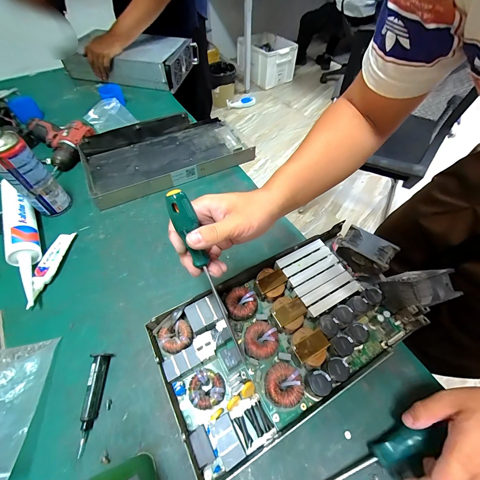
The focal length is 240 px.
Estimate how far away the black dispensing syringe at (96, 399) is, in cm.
32.6
